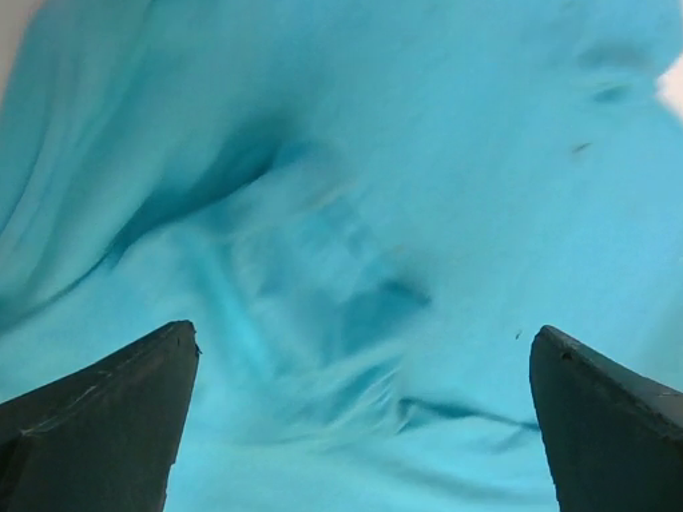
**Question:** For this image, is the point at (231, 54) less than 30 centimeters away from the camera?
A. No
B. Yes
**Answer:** B

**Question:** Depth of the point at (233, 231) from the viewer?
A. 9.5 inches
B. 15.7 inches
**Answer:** A

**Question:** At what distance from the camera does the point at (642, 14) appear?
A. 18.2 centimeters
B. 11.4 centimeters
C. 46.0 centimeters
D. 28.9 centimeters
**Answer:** D

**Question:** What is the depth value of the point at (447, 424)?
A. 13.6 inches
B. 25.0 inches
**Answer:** A

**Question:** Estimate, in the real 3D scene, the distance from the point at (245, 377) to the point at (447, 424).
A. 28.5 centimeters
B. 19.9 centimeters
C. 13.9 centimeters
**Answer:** C

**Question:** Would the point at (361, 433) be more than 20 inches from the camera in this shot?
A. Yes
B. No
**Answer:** B

